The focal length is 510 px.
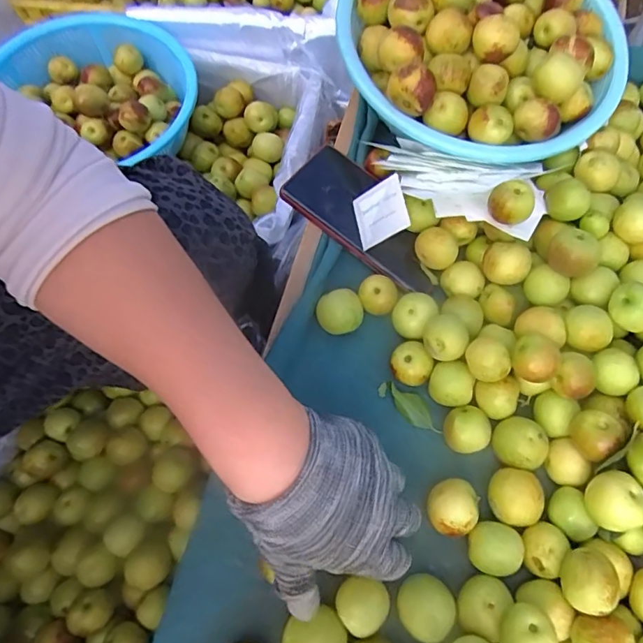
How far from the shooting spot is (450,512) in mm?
370

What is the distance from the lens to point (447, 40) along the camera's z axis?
0.405 metres

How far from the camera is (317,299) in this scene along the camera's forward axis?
439 mm

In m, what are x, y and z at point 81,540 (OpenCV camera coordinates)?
(-0.225, 0.203, 0.540)

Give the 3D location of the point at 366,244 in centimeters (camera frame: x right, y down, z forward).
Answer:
(4.1, -7.0, 45.1)

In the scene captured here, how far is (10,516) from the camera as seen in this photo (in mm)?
566

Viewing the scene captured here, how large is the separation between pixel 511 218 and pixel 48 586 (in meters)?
0.541

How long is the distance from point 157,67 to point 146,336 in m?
0.573

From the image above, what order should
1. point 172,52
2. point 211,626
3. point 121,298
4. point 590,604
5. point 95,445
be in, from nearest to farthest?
point 121,298 < point 590,604 < point 211,626 < point 95,445 < point 172,52

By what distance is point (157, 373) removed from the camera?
29.5 centimetres

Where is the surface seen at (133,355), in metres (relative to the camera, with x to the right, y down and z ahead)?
(-0.102, 0.017, 0.299)

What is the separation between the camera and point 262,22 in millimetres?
669

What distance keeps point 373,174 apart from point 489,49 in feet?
0.485

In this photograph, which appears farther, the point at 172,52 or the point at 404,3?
the point at 172,52

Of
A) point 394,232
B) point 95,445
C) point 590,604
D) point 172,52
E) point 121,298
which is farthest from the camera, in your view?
point 172,52

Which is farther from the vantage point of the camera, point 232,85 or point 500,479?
point 232,85

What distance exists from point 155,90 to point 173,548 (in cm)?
54.5

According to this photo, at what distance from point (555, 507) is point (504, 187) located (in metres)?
0.240

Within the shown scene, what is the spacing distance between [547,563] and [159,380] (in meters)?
0.283

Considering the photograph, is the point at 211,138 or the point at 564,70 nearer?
the point at 564,70

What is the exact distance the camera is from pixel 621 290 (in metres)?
0.376

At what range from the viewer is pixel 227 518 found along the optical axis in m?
0.410

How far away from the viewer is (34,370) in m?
0.388
